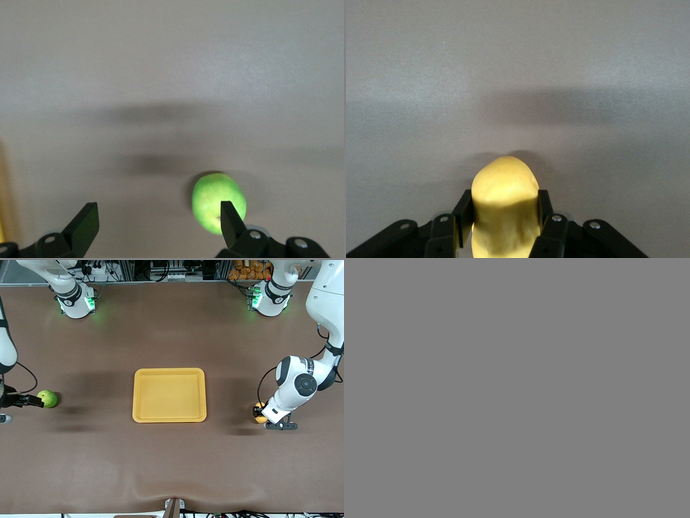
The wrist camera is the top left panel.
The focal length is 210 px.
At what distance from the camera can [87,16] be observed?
0.318 m

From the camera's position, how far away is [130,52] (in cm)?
31.8

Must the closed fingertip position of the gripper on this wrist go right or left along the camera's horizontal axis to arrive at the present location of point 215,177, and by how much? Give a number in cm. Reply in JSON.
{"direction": "right", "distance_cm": 7.3}

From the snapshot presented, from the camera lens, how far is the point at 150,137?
338mm

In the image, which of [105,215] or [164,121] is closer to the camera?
[164,121]

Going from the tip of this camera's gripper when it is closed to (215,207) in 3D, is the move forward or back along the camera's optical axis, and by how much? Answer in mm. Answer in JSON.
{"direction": "forward", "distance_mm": 111}

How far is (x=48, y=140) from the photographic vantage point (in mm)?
365

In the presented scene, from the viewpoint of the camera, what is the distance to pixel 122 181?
35.9 centimetres

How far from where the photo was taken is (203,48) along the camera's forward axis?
30.3 cm

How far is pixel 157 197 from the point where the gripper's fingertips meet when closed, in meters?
0.199

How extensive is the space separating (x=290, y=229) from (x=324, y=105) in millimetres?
202

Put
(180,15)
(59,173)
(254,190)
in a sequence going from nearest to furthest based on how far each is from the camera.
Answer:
(180,15), (254,190), (59,173)

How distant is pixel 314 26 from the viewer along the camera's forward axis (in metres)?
0.278

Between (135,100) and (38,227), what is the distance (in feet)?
1.045

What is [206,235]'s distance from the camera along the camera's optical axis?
0.355 metres

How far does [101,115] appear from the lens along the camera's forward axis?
34.3 centimetres

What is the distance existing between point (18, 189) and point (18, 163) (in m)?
0.051

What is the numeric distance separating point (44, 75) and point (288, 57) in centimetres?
38.2

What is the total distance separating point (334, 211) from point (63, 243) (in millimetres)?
378

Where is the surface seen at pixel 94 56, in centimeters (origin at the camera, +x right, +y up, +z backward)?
(-12.4, 11.6, -32.7)

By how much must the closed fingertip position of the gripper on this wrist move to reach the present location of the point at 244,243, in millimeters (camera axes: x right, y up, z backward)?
(44, 6, 66)

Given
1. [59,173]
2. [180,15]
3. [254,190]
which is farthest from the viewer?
[59,173]

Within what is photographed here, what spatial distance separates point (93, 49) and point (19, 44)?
13.1 cm

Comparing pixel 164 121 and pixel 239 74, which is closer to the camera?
pixel 239 74

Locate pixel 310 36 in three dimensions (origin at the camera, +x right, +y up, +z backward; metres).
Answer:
(0.188, 0.127, -0.281)

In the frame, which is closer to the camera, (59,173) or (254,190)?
(254,190)

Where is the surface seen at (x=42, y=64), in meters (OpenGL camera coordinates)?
(-0.216, 0.109, -0.342)
